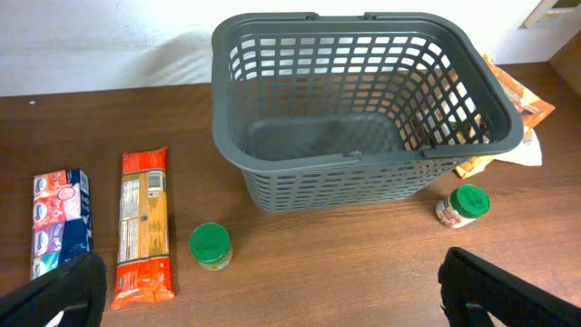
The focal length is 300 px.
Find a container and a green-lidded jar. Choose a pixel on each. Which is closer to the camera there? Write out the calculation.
Container: at (361, 101), depth ~ 68.5 cm
Green-lidded jar: at (211, 245), depth ~ 48.4 cm
Comparison: 48.4 < 68.5
Closer to the camera: green-lidded jar
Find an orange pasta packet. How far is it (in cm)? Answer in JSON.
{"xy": [143, 272], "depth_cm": 7.5}
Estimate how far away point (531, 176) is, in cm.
71.4
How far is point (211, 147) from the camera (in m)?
0.675
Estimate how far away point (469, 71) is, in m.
0.487
